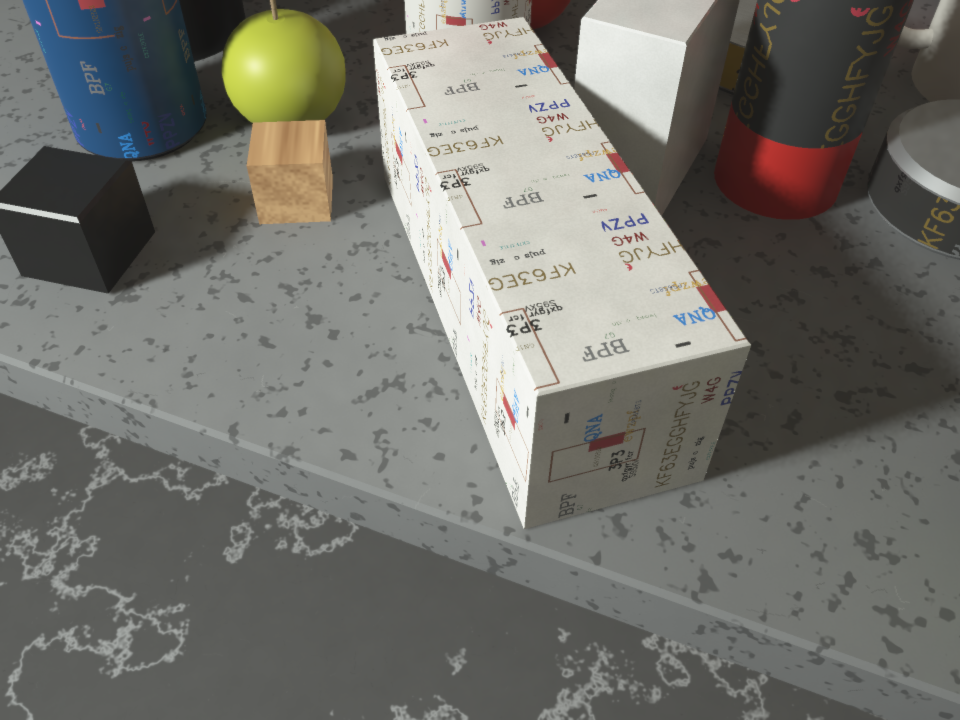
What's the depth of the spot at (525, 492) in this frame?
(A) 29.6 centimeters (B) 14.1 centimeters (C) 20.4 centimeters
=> A
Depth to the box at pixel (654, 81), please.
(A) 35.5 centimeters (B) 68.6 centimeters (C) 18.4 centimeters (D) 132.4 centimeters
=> A
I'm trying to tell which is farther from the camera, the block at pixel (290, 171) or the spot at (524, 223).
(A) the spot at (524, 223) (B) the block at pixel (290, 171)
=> B
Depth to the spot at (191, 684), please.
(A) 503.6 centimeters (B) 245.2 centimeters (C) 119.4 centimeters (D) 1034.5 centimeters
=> C
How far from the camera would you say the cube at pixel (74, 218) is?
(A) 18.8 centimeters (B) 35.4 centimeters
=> B
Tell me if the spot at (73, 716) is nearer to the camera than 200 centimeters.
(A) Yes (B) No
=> A
